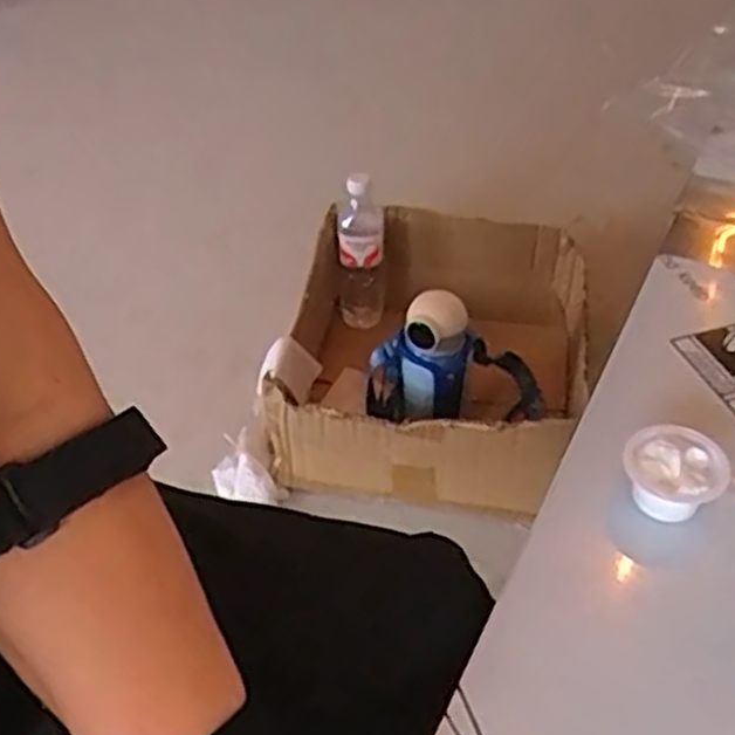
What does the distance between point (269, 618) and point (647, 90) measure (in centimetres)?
59.1

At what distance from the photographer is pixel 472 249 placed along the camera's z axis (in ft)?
4.13

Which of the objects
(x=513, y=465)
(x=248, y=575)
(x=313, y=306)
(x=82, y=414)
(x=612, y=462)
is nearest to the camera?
(x=82, y=414)

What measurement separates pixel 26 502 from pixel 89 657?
0.187 ft

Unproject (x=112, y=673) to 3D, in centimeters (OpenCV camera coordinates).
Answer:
(-8.6, 10.4, 30.5)

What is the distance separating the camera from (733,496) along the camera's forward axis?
49.1 centimetres

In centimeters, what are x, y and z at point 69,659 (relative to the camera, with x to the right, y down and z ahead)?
(-10.0, 9.8, 30.3)

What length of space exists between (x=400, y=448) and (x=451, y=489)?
0.262 ft

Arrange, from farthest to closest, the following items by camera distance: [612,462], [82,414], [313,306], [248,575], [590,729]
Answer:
[313,306]
[612,462]
[248,575]
[590,729]
[82,414]

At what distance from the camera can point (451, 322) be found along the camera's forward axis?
39.08 inches

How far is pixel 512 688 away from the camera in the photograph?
0.43 meters

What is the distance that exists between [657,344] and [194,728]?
0.39m

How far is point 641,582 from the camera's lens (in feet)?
1.52

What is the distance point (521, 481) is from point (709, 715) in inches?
22.29

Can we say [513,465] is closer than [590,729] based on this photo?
No

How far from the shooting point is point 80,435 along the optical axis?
314 millimetres

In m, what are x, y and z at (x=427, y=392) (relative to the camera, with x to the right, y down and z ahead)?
(0.068, 0.028, 1.012)

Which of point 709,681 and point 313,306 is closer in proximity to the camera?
point 709,681

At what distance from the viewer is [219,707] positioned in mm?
322

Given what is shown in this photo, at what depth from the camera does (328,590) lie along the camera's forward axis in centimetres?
44.3

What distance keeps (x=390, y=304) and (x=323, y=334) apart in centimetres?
11.3

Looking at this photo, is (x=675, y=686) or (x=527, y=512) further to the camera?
(x=527, y=512)

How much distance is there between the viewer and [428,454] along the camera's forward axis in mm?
980
